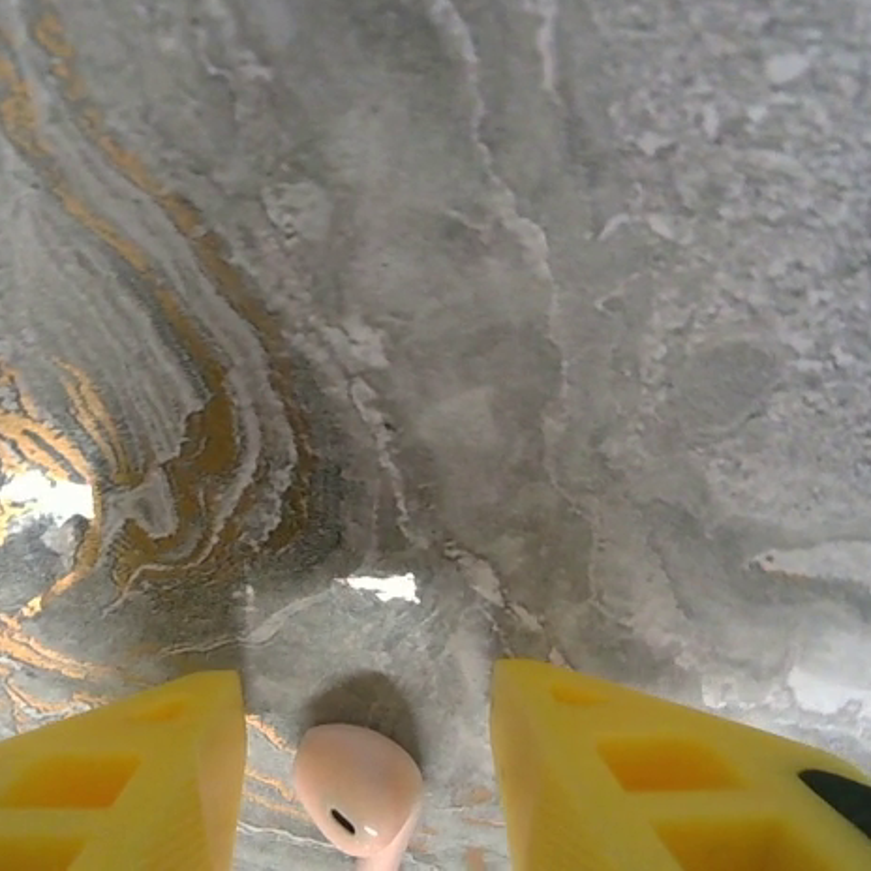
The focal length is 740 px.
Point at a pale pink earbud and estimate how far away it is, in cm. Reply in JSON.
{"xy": [359, 785], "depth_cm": 9.4}
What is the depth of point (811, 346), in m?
0.080
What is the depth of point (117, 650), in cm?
9.3
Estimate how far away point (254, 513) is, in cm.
8.6
